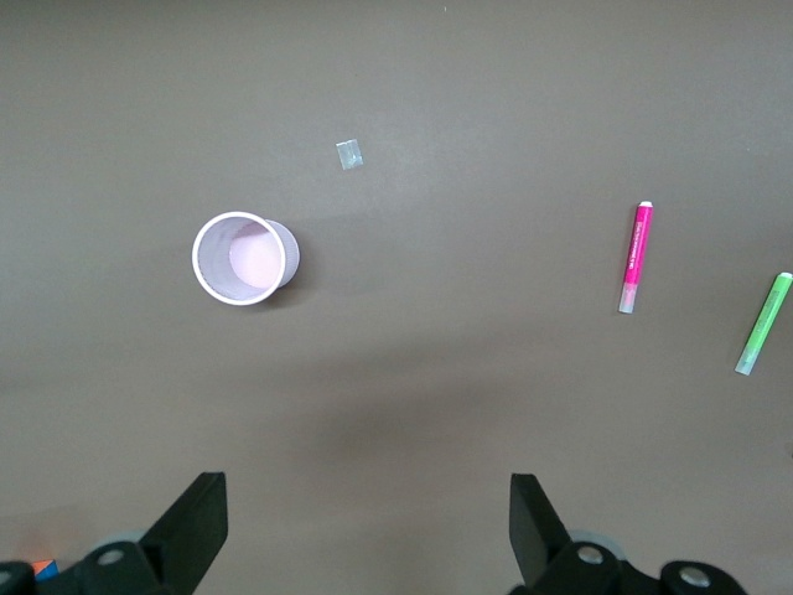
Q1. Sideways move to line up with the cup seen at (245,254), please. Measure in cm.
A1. 16.6 cm left

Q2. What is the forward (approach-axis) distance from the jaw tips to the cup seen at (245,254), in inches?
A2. Approximately 15.3 in

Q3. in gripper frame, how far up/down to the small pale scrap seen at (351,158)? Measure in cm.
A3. 19.2 cm up

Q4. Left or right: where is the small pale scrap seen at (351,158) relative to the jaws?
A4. Left

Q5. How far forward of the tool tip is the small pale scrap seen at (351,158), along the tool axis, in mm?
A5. Approximately 395 mm

